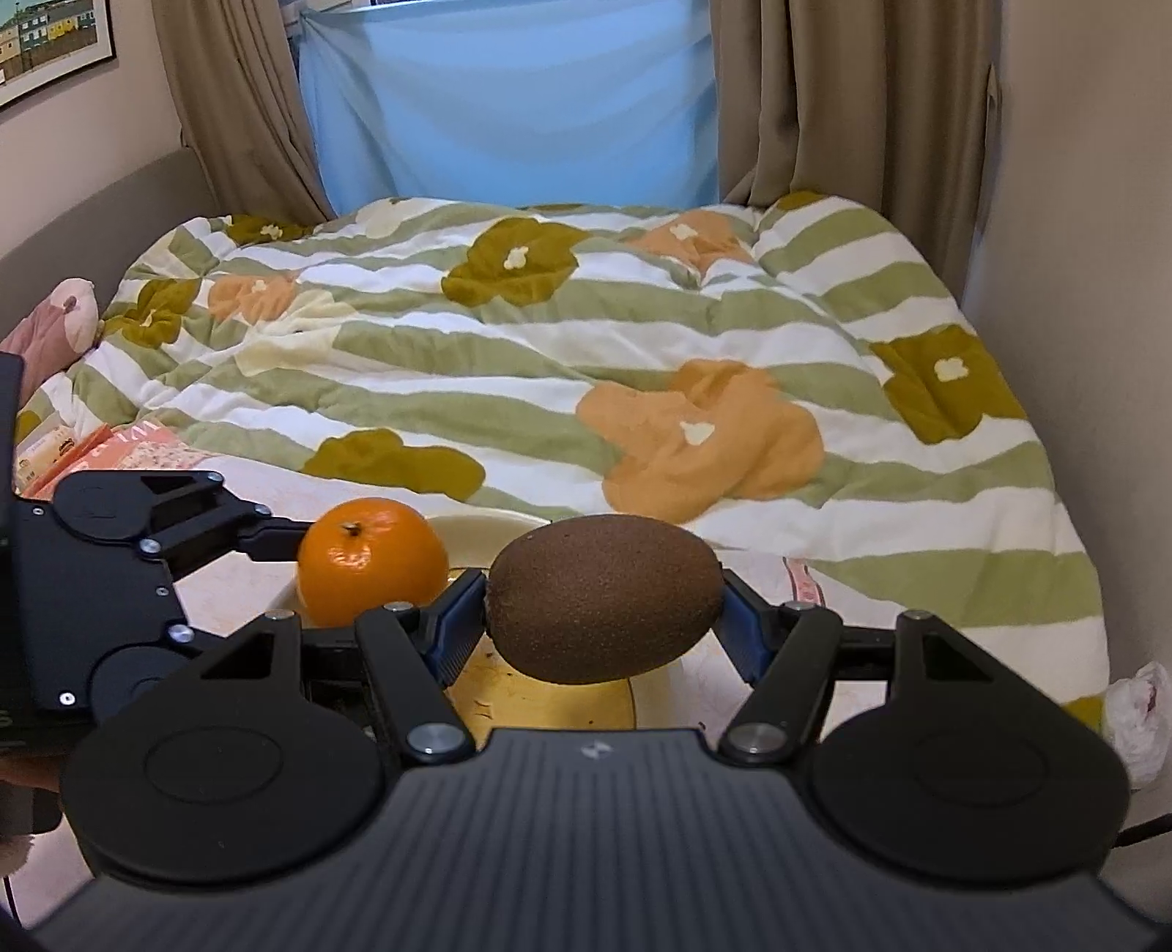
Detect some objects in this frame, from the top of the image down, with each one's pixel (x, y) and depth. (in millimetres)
beige curtain: [231, 73], 973 mm
blue cloth: [507, 102], 1173 mm
beige curtain: [880, 105], 811 mm
striped floral bedspread: [792, 379], 620 mm
yellow plate: [488, 693], 222 mm

